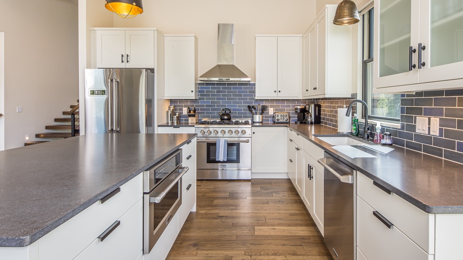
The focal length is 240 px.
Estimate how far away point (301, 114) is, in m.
4.211
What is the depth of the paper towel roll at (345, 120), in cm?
261.1
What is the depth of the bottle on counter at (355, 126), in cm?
252.1
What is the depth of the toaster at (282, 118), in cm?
422.3
